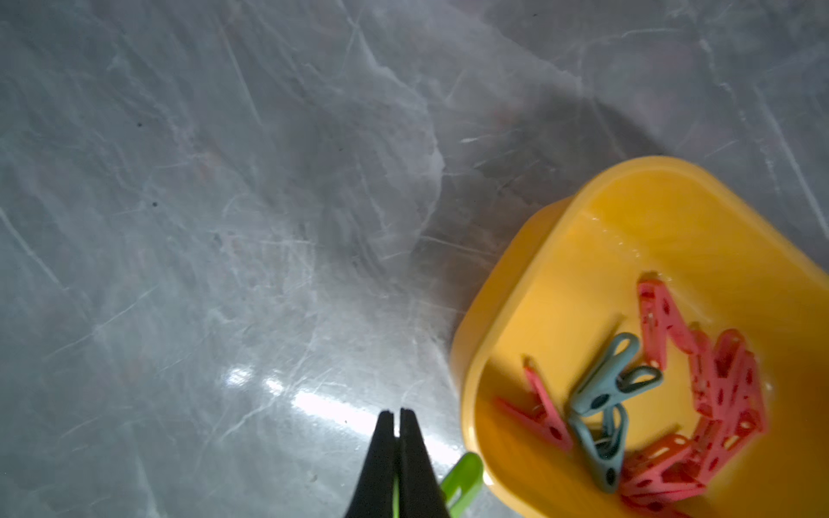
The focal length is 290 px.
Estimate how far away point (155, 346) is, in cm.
17.5
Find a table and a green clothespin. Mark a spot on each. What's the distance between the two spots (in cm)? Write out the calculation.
Table: at (224, 224), depth ≈ 17.5 cm
Green clothespin: at (461, 482), depth ≈ 9.4 cm
Difference in the image plane ≈ 15.3 cm
Depth difference = 17.5 − 9.4 = 8.1 cm
Straight-line distance = √(difference in the image plane² + depth difference²) = √(15.3² + 8.1²) = 17.3 cm
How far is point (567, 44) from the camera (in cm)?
18.8
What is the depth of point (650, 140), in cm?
19.7
